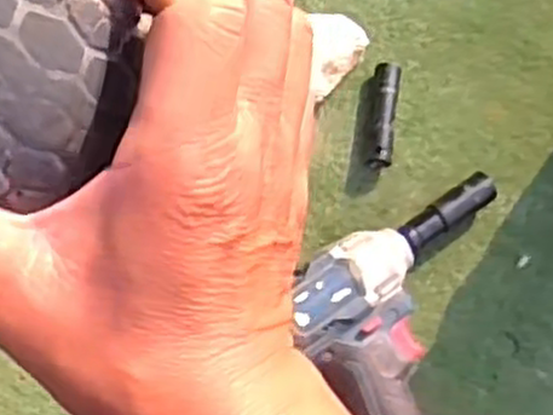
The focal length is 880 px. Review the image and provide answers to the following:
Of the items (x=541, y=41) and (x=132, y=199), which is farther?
(x=541, y=41)

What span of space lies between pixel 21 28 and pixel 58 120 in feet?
0.097

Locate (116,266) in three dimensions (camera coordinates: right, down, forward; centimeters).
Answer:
(-4.3, 1.6, 23.3)

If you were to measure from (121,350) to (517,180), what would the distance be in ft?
1.639

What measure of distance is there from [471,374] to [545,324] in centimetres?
6.5

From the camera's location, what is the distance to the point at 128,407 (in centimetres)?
24.4

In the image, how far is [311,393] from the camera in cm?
27.6

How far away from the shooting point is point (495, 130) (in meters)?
0.686

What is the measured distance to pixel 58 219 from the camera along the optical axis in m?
0.240

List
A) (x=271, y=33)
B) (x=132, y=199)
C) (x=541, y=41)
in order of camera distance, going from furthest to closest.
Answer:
1. (x=541, y=41)
2. (x=271, y=33)
3. (x=132, y=199)

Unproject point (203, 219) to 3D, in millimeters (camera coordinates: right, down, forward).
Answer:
(-20, 3, 235)

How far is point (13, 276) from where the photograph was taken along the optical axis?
0.237m

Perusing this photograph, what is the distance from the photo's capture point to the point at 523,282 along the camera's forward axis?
65.0 centimetres

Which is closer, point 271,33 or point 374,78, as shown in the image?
point 271,33

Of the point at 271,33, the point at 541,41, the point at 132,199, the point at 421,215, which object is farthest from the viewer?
the point at 541,41

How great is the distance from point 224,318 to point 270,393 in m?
0.033

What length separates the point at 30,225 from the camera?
241 mm

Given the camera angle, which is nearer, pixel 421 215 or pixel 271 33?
pixel 271 33

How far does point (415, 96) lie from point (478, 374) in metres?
0.217

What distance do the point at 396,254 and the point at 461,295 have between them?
0.078 meters

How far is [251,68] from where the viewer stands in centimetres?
24.9

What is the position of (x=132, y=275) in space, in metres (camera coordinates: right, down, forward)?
(-0.039, 0.018, 0.233)

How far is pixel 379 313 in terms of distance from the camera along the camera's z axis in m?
0.597
